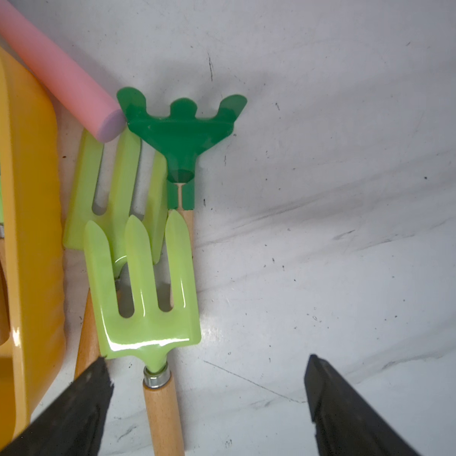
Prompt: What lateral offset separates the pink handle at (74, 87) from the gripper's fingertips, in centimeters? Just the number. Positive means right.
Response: -9

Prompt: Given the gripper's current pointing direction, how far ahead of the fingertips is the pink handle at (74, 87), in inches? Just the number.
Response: 4

